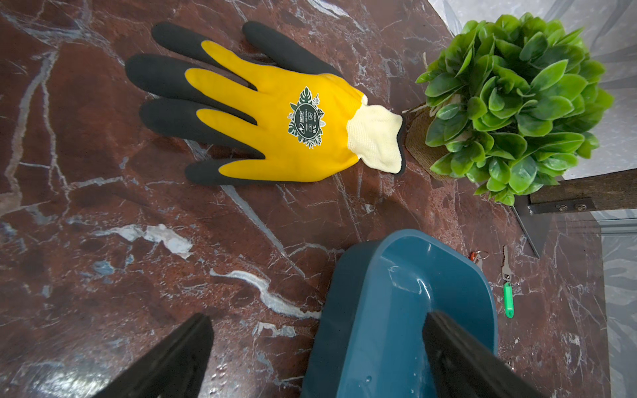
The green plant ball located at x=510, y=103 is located 19.7cm from the end effector's fingertips.
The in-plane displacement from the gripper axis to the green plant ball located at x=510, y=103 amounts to 14.4cm right and 7.2cm up.
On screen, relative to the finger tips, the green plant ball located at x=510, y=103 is higher.
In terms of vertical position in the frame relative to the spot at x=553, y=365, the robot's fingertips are further up.
